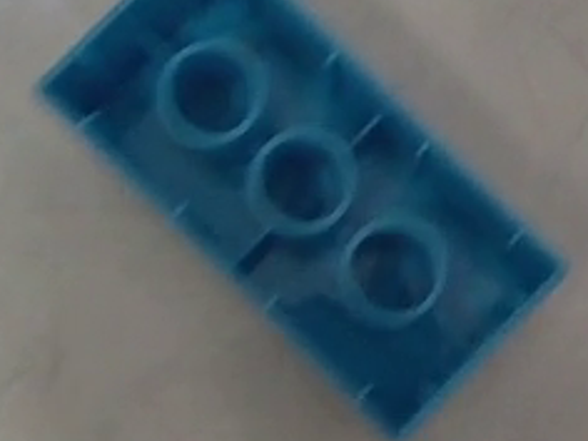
Query: What would the blue brick at [218, 93] measure tip to tip (cm)?
Result: The physical length of the blue brick at [218, 93] comes to roughly 6.3 cm.
Query: Find the depth of the blue brick at [218, 93]. [cm]
Result: Seen from the camera, the blue brick at [218, 93] lies at a depth of 12.6 cm.
Query: How wide do my fingers need to spread to hold the blue brick at [218, 93] (cm)?
Result: The breadth of the blue brick at [218, 93] is about 3.0 cm.
